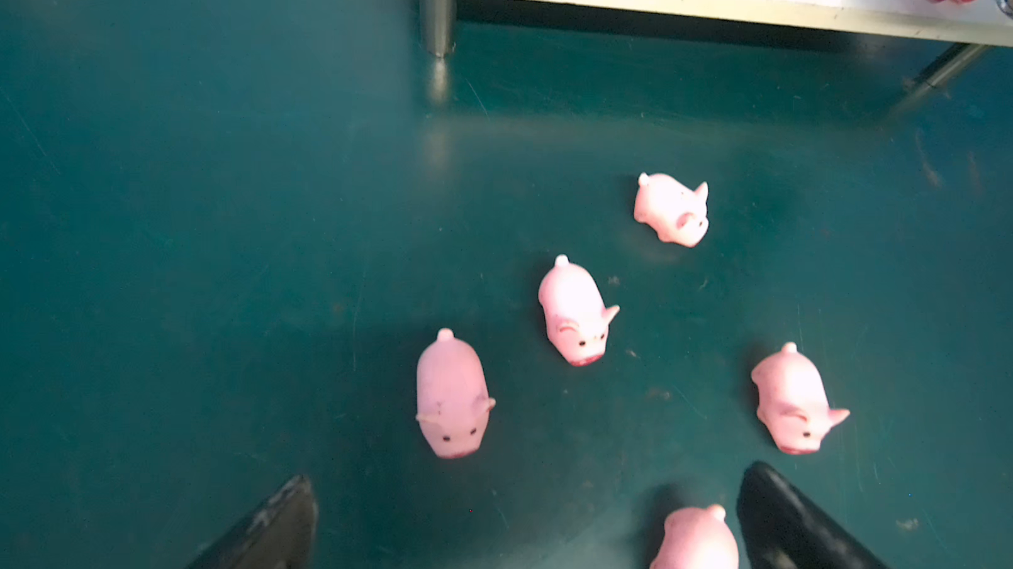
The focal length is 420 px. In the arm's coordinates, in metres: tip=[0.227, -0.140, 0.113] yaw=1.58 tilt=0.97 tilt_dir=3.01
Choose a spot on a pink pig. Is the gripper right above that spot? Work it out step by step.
Pink pig: at (794, 412)
Where the gripper would land: (470, 487)
Gap right in the image ~ 0.152 m
Gap up in the image ~ 0.029 m
Image right, in the arm's axes = (cos(yaw), sin(yaw)) = (cos(1.58), sin(1.58)) = (-0.009, 1.000)
Image up, in the arm's axes = (-sin(yaw), cos(yaw)) = (-1.000, -0.009)
Move = gap right * image right + gap up * image up = 0.152 * (-0.009, 1.000) + 0.029 * (-1.000, -0.009) = (-0.030, 0.152) m
Goal = tip + move = (0.227, -0.140) + (-0.030, 0.152) = (0.197, 0.012) m
Length of the move = sqrt((-0.030)**2 + 0.152**2) = 0.155 m
Lined up (within 0.02 m)? 0.155 >= 0.02, so no
